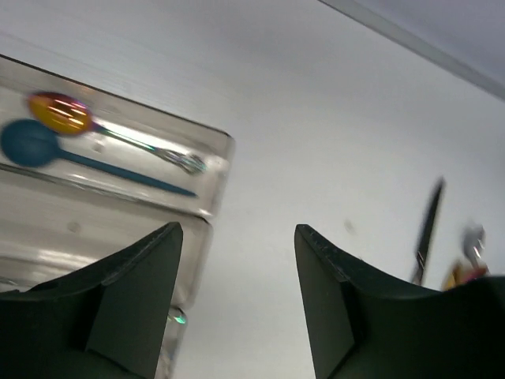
[request] Getting the blue spoon at [28, 144] to the black knife at [424, 238] means moving it which way on screen, right or left?
[reply] right
[request] The black knife at [424, 238] stays where it is. Does the blue spoon at [28, 144] need to move up or down in the image to get there?
[reply] down
[request] Would the gripper fingertips undershoot the blue spoon at [28, 144] given a forward move of 3 inches?
[reply] yep
[request] Imagine the robot picked up the black knife at [424, 238] and placed it at the blue spoon at [28, 144]. Would it have moved the object closer to the camera or farther from the camera?
[reply] closer
